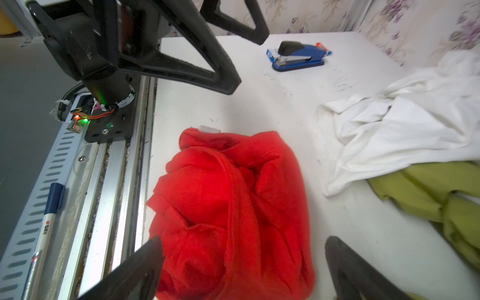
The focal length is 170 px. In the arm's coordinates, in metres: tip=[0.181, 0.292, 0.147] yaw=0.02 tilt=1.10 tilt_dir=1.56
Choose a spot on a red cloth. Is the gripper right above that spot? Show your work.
Red cloth: pixel (230, 225)
Spot straight below the gripper: (238, 252)
Error right in the picture ≈ -0.006 m
Error up in the picture ≈ 0.014 m
Picture right, in the arm's axes = (cos(yaw), sin(yaw)) = (cos(0.02), sin(0.02)) = (1.000, 0.020)
Picture up, in the arm's axes = (-sin(yaw), cos(yaw)) = (-0.020, 1.000)
Move = error right · picture right + error up · picture up = -0.006 · (1.000, 0.020) + 0.014 · (-0.020, 1.000) = (-0.006, 0.014) m
New position = tip + move = (0.181, 0.292) + (-0.006, 0.014) = (0.175, 0.306) m
Distance to move = √((-0.006)² + 0.014²) = 0.015 m
Lined up (within 0.02 m)? 0.015 < 0.02, so yes
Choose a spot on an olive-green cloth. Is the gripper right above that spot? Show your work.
Olive-green cloth: pixel (420, 186)
Spot straight below the gripper: (238, 252)
Error right in the picture ≈ 0.241 m
Error up in the picture ≈ 0.075 m
Picture right, in the arm's axes = (cos(yaw), sin(yaw)) = (cos(0.02), sin(0.02)) = (1.000, 0.020)
Picture up, in the arm's axes = (-sin(yaw), cos(yaw)) = (-0.020, 1.000)
Move = error right · picture right + error up · picture up = 0.241 · (1.000, 0.020) + 0.075 · (-0.020, 1.000) = (0.239, 0.080) m
New position = tip + move = (0.181, 0.292) + (0.239, 0.080) = (0.420, 0.372) m
Distance to move = √(0.239² + 0.080²) = 0.252 m
Lined up (within 0.02 m)? 0.252 ≥ 0.02, so no
